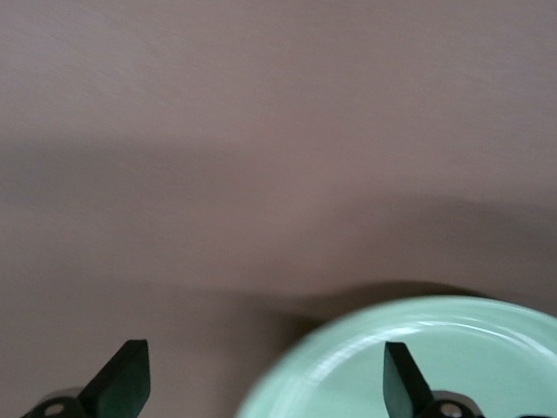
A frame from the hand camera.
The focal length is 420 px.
Please report the distance between the lens and pixel 87,405. Use cm.
12
How far off is pixel 129,14 from whoever took this picture? Use cm.
19
Find the depth of pixel 443,365. Use cm.
20
From the camera's point of view, how much farther is pixel 190,347 than pixel 471,314? Use cm.
3
What depth does the camera see pixel 492,31 at? Use cm.
17
Can you measure pixel 471,314 to pixel 87,405? Use cm.
15
